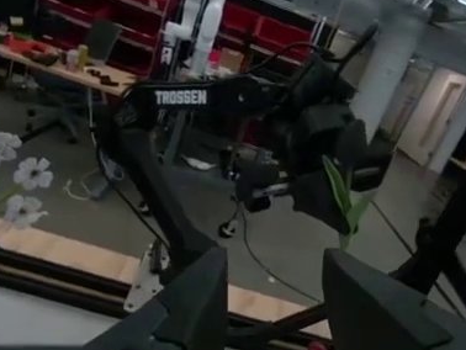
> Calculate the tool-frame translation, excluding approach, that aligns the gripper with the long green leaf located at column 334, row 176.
Move the gripper 9.2 centimetres right and 7.4 centimetres down.
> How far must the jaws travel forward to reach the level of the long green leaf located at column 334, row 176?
33.7 centimetres in the pointing direction.
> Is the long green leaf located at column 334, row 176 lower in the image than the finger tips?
No.
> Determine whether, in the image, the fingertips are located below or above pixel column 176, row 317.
In the image, the fingertips are above pixel column 176, row 317.
